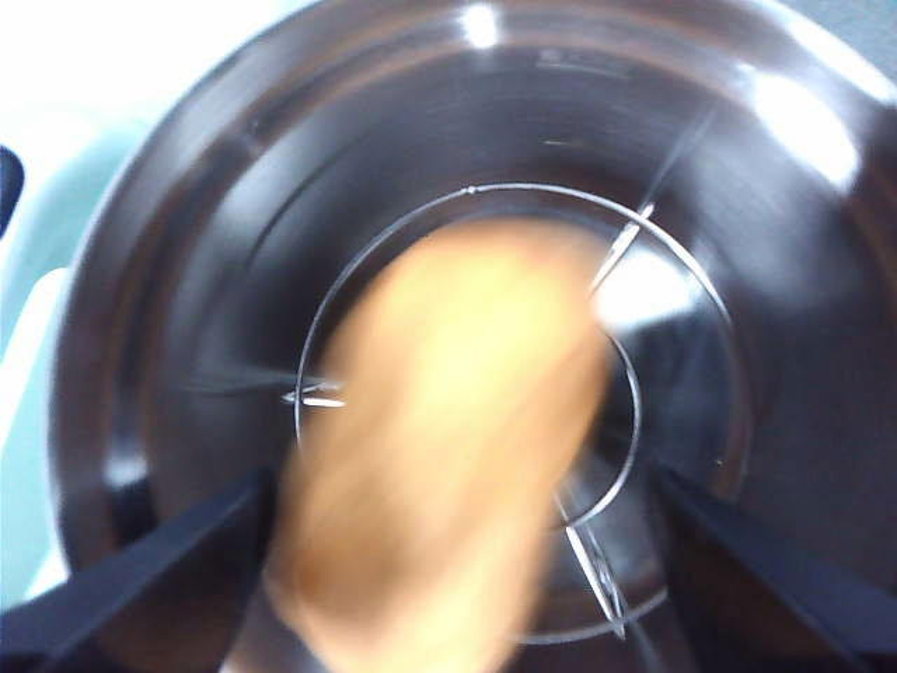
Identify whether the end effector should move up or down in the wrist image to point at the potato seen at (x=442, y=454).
Nudge it up.

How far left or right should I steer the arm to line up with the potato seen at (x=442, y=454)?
It comes to 0.004 meters to the left.

